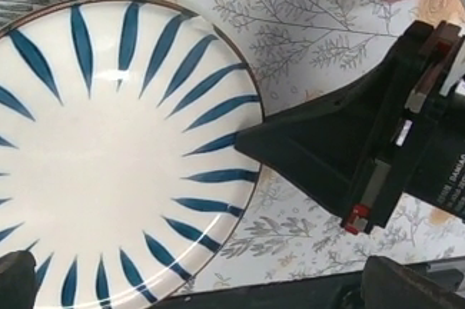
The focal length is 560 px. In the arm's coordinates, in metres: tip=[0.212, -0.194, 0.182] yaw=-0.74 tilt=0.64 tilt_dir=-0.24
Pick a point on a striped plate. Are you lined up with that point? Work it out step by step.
Striped plate: at (83, 159)
Going straight down, the gripper lands at: (16, 78)
Error right in the image ≈ 0.029 m
Error up in the image ≈ -0.054 m
Image right, in the arm's axes = (cos(yaw), sin(yaw)) = (cos(-0.74), sin(-0.74)) = (0.738, -0.674)
Image up, in the arm's axes = (-sin(yaw), cos(yaw)) = (0.674, 0.738)
Move = error right × image right + error up × image up = 0.029 × (0.738, -0.674) + (-0.054) × (0.674, 0.738) = (-0.015, -0.059) m
New position = tip + move = (0.212, -0.194) + (-0.015, -0.059) = (0.197, -0.253) m
Length of the move = √((-0.015)² + (-0.059)²) = 0.061 m
Lined up (within 0.02 m)? 0.061 ≥ 0.02, so no
